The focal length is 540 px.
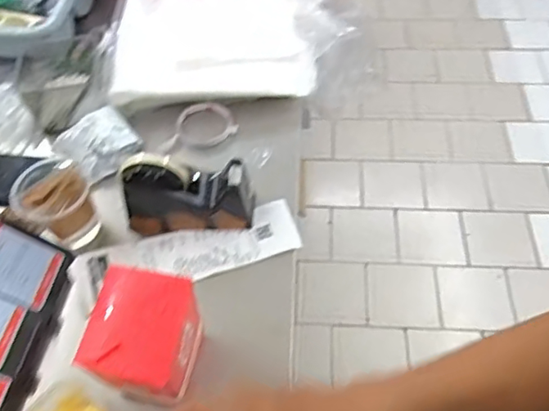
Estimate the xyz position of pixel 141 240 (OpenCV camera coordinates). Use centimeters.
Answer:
(-17.0, 4.5, 70.1)

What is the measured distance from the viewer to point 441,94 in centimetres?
205.3

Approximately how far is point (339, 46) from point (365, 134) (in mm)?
1094

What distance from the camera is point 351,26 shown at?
2.869ft

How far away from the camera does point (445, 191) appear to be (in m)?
1.780

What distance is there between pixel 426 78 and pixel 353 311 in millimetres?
1006

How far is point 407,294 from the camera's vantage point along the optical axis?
157.9 cm

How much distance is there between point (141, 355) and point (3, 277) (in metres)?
0.219

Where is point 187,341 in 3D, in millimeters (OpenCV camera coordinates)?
(-87, 137, 547)

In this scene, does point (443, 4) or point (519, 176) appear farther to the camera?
point (443, 4)

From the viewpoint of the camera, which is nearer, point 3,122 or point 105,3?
point 3,122

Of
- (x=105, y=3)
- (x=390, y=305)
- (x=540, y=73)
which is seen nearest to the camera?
(x=105, y=3)

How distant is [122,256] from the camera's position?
26.73 inches

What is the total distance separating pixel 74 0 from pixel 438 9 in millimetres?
1841

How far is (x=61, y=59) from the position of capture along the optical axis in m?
0.888

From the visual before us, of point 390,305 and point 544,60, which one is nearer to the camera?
point 390,305

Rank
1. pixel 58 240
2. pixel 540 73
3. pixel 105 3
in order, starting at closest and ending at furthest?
pixel 58 240
pixel 105 3
pixel 540 73

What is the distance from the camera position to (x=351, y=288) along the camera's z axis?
1612 millimetres

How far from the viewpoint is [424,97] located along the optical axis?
2.046 meters

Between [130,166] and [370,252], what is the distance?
1.096 m

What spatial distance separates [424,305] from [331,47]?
36.88 inches

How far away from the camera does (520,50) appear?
2.229 meters

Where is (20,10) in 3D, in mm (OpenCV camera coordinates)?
(-433, -334, 926)
